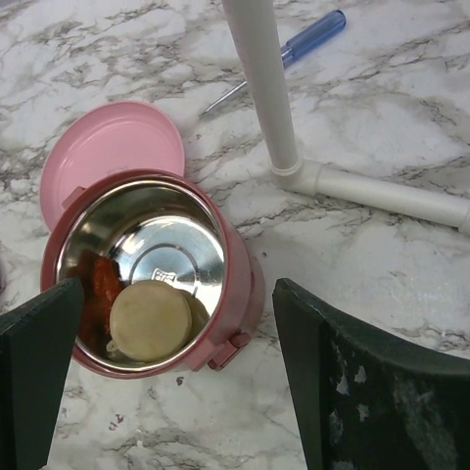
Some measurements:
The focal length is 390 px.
Would the hand remain short of the white pipe at (250, 17) following a 0.08 metres forward move along its axis? Reply YES or NO.
Answer:
YES
Would the hand remain short of the pink plate at (121, 136) following a 0.2 metres forward move along its axis? Reply YES or NO.
Answer:
YES
aim check on the white pipe at (250, 17), tolerance 0.03 metres
Reply YES or NO.
Answer:
NO
Quick one: lateral offset from the jaws to the pink plate at (121, 136) in meters? Leave out the unit. Use signs: + is right.
Answer:
-0.081
